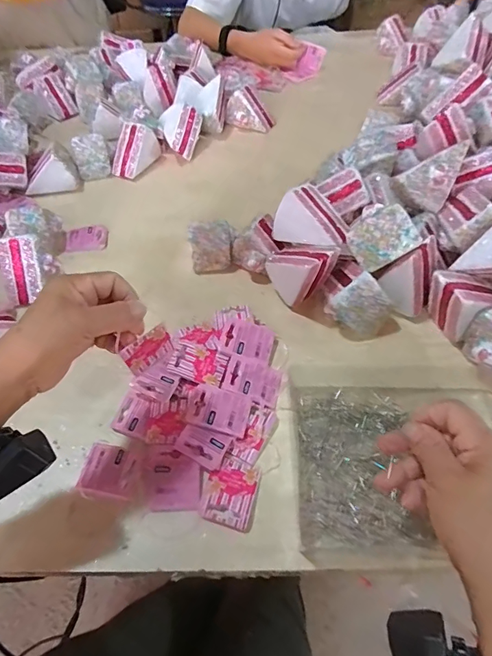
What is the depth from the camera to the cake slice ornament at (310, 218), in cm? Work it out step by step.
Edge pixels: (272, 226), (348, 226)
Actual size across the line of sight: about 9.0 cm
Apparent size = 348 - 272 = 76 px
Focal length: about 420 px
Depth = focal length * actual size / apparent size = 420 * 9.0 / 76 = 49.7 cm
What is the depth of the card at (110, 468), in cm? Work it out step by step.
Edge pixels: (79, 475), (137, 475)
Actual size across the line of sight: about 5.4 cm
Apparent size = 137 - 79 = 58 px
Depth = focal length * actual size / apparent size = 420 * 5.4 / 58 = 39.1 cm
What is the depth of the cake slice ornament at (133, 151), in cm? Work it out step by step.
Edge pixels: (144, 124), (129, 180)
Actual size across the line of sight: about 9.1 cm
Apparent size = sqrt((144 - 129)^2 + (180 - 124)^2) = 58 px
Depth = focal length * actual size / apparent size = 420 * 9.1 / 58 = 65.9 cm
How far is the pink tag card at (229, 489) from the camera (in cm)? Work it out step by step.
Edge pixels: (236, 457), (223, 526)
Actual size across the line of sight: about 6.3 cm
Apparent size = sqrt((236 - 223)^2 + (526 - 457)^2) = 70 px
Depth = focal length * actual size / apparent size = 420 * 6.3 / 70 = 37.8 cm
